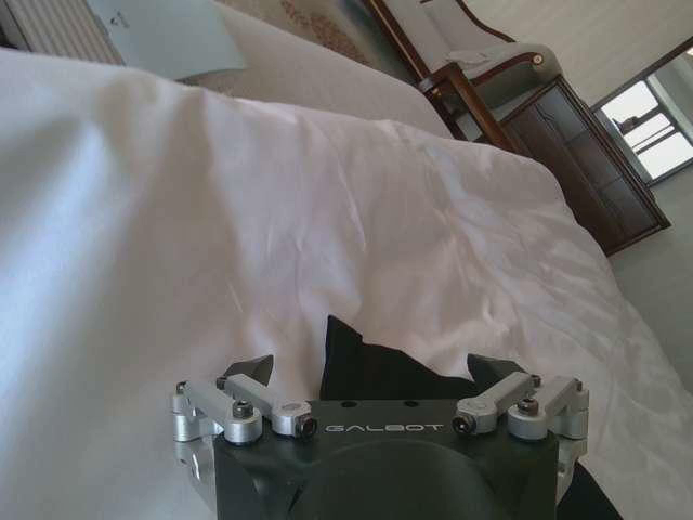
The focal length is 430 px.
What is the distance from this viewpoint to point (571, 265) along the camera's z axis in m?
0.926

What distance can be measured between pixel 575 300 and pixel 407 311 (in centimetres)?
57.8

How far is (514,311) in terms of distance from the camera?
0.546 metres

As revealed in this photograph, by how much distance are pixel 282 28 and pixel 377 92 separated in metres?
1.177

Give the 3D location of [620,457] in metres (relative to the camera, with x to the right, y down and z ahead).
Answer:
(0.333, 0.235, 0.520)

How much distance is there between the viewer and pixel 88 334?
15.8cm

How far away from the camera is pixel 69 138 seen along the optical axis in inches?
6.67

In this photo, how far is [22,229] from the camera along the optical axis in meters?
0.153

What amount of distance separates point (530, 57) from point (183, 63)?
251.1 cm

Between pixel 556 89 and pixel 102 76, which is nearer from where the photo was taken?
pixel 102 76

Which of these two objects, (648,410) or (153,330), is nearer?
(153,330)

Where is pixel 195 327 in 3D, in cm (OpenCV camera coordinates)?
(-7.2, 2.9, 20.0)

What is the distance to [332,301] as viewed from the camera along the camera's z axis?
279 millimetres

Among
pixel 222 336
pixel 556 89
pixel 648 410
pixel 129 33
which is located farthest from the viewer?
pixel 556 89

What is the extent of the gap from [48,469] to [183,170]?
0.138 meters

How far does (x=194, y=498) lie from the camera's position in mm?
170

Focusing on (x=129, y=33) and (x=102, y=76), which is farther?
(x=129, y=33)

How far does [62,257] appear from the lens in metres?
0.157

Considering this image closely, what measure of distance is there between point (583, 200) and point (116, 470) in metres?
3.007

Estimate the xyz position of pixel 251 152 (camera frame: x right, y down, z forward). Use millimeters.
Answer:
(-59, -69, 258)

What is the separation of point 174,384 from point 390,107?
112.1 centimetres

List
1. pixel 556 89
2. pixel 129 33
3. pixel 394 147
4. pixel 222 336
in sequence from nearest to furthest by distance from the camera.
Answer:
pixel 222 336
pixel 394 147
pixel 129 33
pixel 556 89

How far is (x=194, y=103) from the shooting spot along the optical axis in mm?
237
